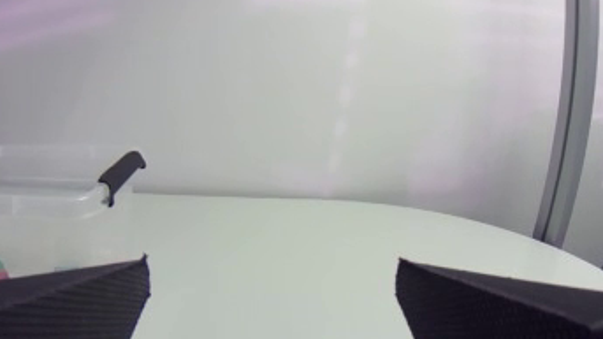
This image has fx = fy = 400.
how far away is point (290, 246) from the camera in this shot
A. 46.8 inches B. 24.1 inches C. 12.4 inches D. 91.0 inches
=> B
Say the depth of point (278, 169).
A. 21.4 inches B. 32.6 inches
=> B
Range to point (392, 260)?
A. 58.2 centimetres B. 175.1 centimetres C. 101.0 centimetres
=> A
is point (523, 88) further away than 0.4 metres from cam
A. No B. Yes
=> B
